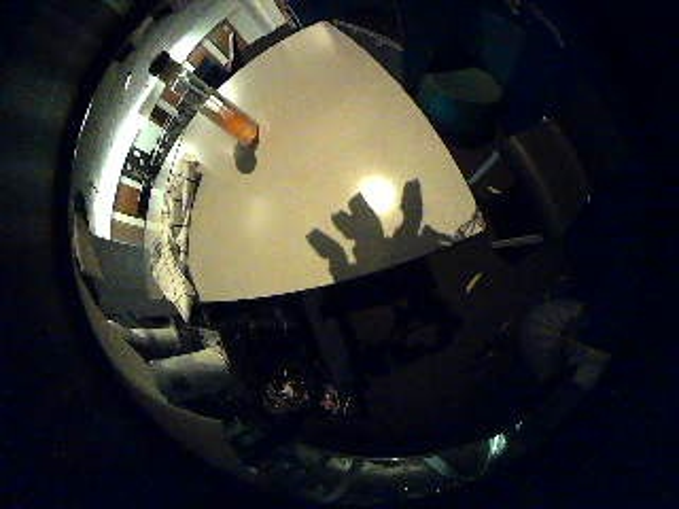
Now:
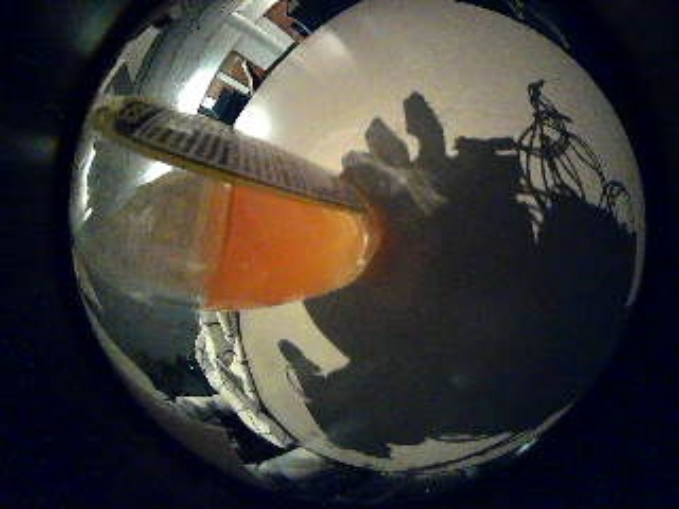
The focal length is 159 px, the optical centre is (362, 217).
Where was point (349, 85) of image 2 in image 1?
[272, 88]
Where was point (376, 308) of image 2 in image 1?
[250, 149]
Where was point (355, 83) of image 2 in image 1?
[274, 88]
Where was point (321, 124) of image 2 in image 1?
[257, 103]
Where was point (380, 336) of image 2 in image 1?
[248, 156]
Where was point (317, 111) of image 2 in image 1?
[258, 97]
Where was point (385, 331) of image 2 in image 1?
[250, 154]
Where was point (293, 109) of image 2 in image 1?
[251, 94]
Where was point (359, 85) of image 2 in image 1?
[274, 89]
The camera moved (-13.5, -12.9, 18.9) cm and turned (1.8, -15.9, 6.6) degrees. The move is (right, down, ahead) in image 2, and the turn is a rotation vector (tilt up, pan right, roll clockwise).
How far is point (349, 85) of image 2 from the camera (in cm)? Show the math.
Same point in image 1: (272, 88)
Lens distortion: too large to triangulate
Depth ≈ 11.8 cm
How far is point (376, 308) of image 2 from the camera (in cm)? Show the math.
Same point in image 1: (250, 149)
Lens distortion: too large to triangulate
Depth ≈ 7.1 cm
